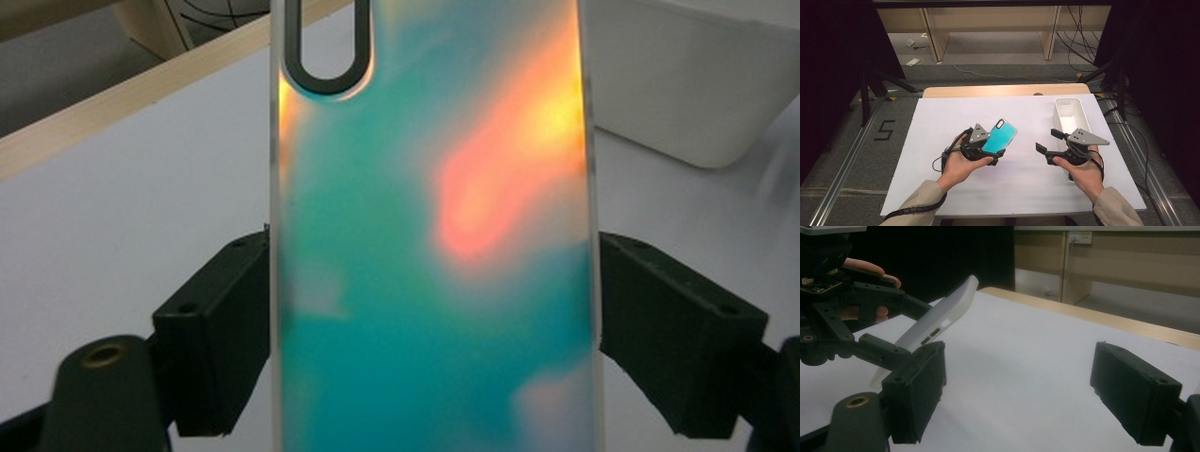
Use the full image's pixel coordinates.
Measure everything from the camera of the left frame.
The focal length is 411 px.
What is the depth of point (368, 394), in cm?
8.2
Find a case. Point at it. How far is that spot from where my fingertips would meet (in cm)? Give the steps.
Where the fingertips would meet: pixel (434, 253), depth ≈ 11.4 cm
Case: pixel (434, 234), depth ≈ 8.2 cm
Ahead = object depth - fingertip depth = 8.2 - 11.4 = -3.2 cm
Right of the fingertips ≈ -0.3 cm
Down from the fingertips ≈ -0.6 cm
Straight-line distance = sqrt(ahead^2 + right^2 + down^2) = sqrt((-3.2)^2 + (-0.3)^2 + (-0.6)^2) = 3.3 cm
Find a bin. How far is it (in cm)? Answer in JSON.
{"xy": [689, 85], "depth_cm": 23.5}
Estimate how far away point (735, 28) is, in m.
0.207
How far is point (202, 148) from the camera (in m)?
0.303
